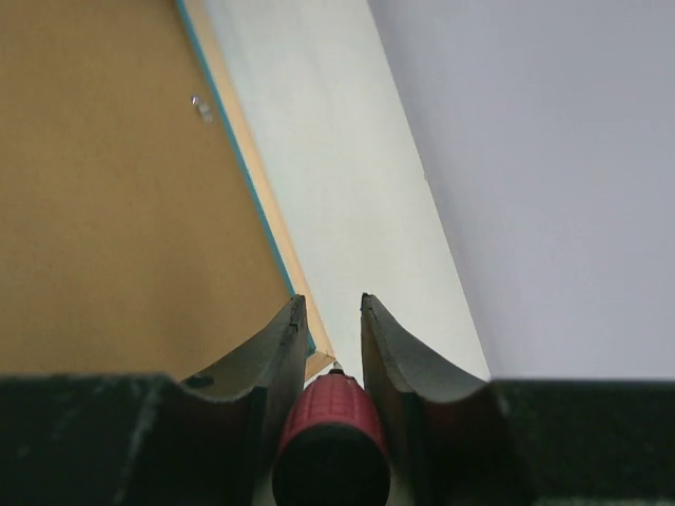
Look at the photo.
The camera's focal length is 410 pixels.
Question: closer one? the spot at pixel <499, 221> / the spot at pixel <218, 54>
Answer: The closer one is the spot at pixel <218, 54>.

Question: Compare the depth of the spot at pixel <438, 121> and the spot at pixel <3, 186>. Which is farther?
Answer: The spot at pixel <438, 121> is farther.

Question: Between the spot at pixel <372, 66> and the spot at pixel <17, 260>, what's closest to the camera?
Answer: The spot at pixel <17, 260>.

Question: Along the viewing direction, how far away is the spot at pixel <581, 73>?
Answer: Roughly 0.364 m from the viewpoint.

